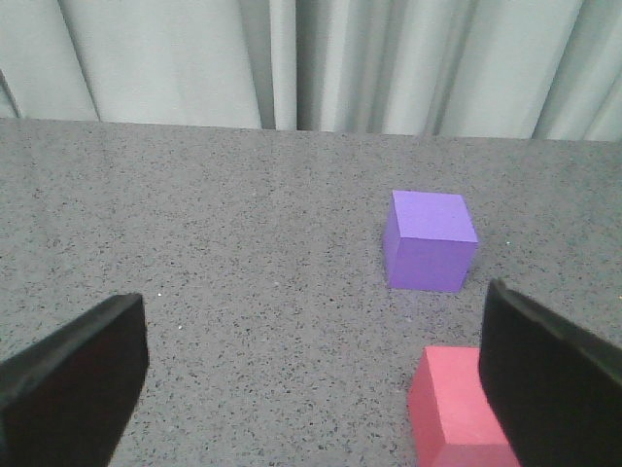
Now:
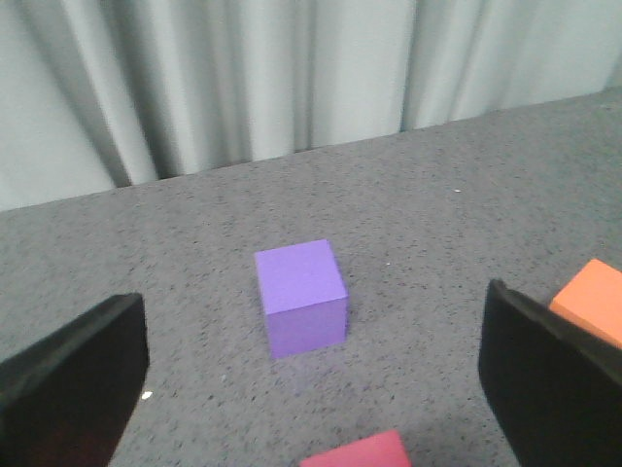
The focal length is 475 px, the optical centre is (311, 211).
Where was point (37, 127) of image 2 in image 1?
[221, 56]
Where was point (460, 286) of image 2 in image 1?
[580, 278]
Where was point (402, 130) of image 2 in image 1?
[534, 138]
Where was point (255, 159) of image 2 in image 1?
[387, 131]
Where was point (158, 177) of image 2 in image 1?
[298, 129]
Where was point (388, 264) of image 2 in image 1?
[508, 242]
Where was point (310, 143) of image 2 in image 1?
[438, 131]
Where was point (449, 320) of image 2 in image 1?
[564, 300]
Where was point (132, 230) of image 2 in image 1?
[274, 162]
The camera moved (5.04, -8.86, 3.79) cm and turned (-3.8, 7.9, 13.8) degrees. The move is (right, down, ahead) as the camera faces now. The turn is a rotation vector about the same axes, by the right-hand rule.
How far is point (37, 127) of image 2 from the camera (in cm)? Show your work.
In image 1: (221, 56)
Lens distortion: small
Corrected for the turn = (221, 56) rotated by (3.8, -7.9, -13.8) degrees = (107, 49)
Disparity in y = 49 - 127 = -78 px
Pixels from centre = 49 - 211 = -162 px
Depth = (focal length · move down - pixels from centre · move ahead) / disparity = (475 · (-8.86) - (-162) · 3.79) / (-78) = (-4208.5 - (-613.98)) / (-78) = -3594.52 / (-78) = 46.1 cm
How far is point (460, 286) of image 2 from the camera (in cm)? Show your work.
In image 1: (580, 278)
Lens distortion: small
Corrected for the turn = (580, 278) rotated by (3.8, -7.9, -13.8) degrees = (503, 189)
Disparity in y = 189 - 286 = -97 px
Pixels from centre = 189 - 211 = -22 px
Depth = (focal length · move down - pixels from centre · move ahead) / disparity = (475 · (-8.86) - (-22) · 3.79) / (-97) = (-4208.5 - (-83.38)) / (-97) = -4125.12 / (-97) = 42.5 cm
